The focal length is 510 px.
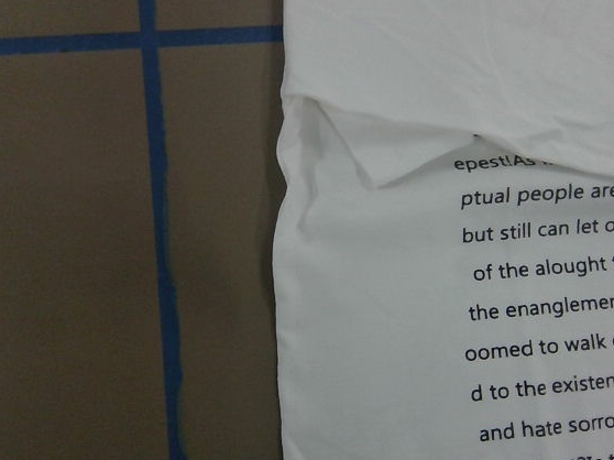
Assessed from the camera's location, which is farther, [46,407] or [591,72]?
[591,72]

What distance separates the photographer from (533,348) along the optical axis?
0.928 feet

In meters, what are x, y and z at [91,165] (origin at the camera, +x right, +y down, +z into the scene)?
(-0.119, -0.036, 0.287)

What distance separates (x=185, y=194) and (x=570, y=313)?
0.228m

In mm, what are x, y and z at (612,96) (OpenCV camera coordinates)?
(182, -80, 302)

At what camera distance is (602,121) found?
11.79 inches

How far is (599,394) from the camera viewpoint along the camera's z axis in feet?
0.924

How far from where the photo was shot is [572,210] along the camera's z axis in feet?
0.960

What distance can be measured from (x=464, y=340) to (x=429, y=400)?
0.038 m

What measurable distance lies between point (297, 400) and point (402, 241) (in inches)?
4.11

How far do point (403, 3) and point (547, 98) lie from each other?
0.332 feet

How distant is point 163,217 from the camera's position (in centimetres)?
28.6

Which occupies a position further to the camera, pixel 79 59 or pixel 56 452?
pixel 79 59

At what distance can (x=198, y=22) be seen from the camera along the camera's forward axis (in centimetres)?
29.8

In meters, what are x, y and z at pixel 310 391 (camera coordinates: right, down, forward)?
(0.002, 0.088, 0.278)

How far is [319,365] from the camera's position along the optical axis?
0.916ft

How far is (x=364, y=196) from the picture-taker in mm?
286

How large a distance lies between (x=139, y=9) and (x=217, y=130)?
8.3 centimetres

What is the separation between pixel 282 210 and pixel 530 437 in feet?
0.610

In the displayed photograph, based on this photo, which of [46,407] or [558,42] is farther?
[558,42]

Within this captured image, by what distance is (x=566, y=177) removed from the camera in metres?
0.293
